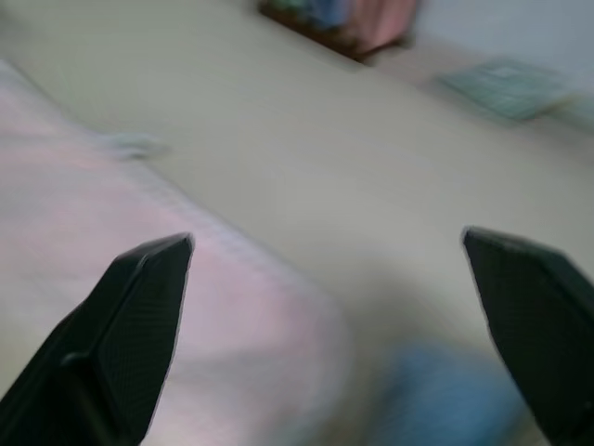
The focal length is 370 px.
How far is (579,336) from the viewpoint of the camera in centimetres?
6.1

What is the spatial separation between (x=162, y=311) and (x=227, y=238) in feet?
0.541

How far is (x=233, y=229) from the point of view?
250 mm

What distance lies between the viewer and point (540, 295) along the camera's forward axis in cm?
7.0

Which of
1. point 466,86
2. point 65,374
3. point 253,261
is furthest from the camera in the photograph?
point 466,86

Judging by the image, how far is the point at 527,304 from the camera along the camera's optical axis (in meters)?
0.074

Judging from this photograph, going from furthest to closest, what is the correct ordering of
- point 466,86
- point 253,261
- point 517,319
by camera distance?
1. point 466,86
2. point 253,261
3. point 517,319

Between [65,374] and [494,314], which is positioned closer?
[65,374]

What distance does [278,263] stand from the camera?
234mm

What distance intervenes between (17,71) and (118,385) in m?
0.388

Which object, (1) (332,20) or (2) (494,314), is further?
(1) (332,20)

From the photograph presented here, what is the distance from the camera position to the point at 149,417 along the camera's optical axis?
73 millimetres

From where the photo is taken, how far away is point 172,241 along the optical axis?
0.306 feet

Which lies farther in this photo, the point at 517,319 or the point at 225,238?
the point at 225,238

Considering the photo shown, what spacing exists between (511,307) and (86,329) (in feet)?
0.276

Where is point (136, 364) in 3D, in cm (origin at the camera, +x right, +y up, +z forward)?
(-2.9, -2.6, 6.7)

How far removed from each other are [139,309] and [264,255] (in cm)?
16.9

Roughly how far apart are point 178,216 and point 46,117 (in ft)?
0.503

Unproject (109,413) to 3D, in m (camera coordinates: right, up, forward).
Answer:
(-0.031, -0.033, 0.062)

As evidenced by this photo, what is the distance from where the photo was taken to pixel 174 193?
0.264 meters

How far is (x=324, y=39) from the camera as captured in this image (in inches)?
19.27

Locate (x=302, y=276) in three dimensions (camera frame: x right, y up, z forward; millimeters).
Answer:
(6, -33, 229)
